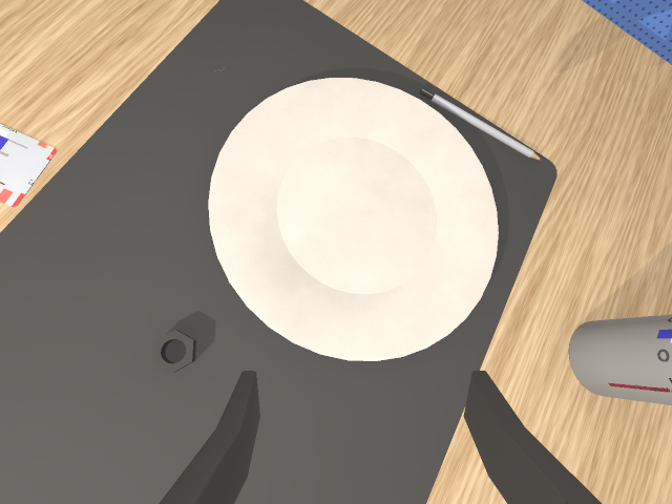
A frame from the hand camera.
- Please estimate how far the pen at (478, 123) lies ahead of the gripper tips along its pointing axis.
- 31.4 cm.
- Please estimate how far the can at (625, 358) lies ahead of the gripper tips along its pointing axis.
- 14.7 cm.
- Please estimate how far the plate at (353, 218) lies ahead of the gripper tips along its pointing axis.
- 23.1 cm.
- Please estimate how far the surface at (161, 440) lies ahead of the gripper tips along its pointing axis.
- 11.0 cm.
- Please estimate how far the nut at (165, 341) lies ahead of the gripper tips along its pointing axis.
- 13.9 cm.
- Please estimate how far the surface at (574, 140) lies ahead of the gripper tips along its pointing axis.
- 33.6 cm.
